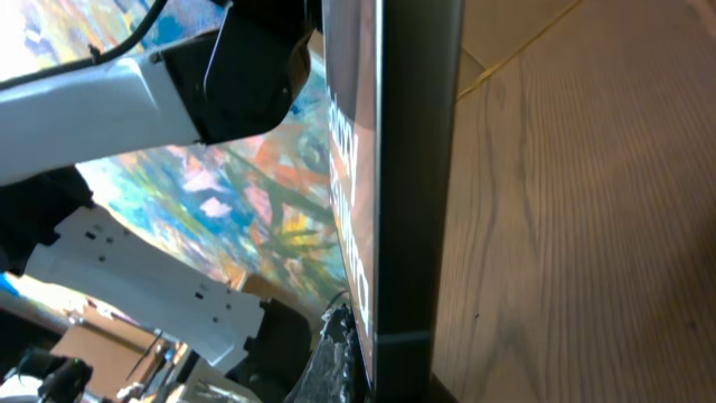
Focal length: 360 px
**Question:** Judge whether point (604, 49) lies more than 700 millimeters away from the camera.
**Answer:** no

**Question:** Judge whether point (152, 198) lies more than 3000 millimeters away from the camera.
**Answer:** no

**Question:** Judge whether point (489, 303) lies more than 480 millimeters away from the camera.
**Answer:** no

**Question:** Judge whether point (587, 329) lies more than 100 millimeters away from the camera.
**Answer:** yes

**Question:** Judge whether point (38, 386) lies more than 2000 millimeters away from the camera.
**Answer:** no

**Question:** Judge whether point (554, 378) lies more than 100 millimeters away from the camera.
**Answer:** yes

